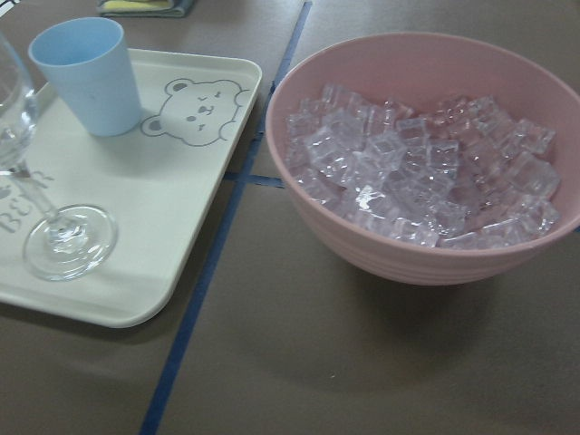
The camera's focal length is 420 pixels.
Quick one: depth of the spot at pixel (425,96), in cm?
~33.2 centimeters
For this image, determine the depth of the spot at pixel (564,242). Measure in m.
~0.314 meters
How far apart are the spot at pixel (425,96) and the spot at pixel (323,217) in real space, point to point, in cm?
~17.7 centimeters
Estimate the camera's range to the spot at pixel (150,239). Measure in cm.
~32.8 centimeters
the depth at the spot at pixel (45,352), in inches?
~10.9 inches
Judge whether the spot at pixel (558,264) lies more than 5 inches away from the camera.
yes
